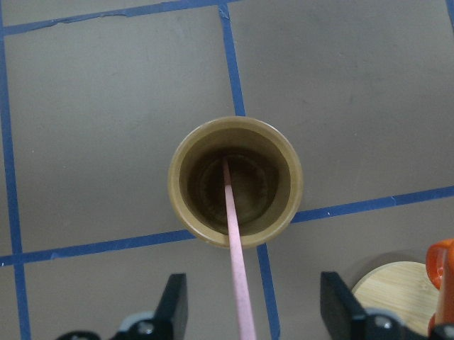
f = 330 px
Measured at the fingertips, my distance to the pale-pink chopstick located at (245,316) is 18 mm.
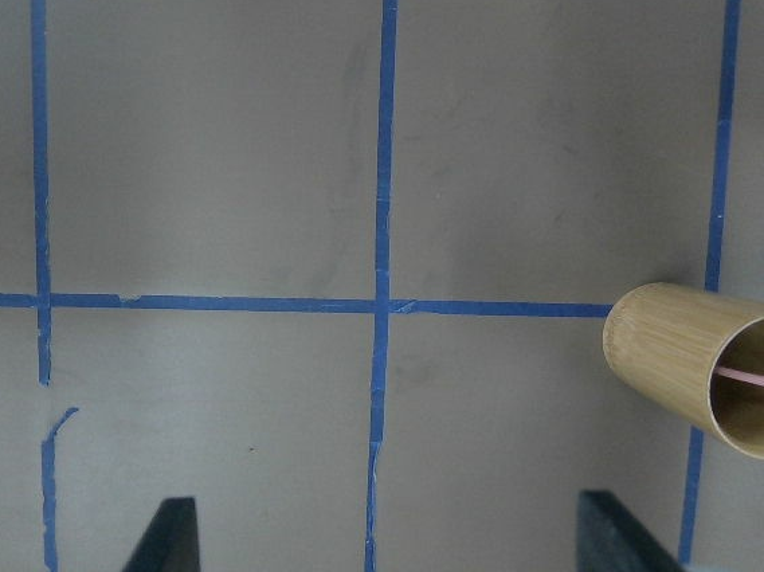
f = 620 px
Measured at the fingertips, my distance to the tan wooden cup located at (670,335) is 277 mm.
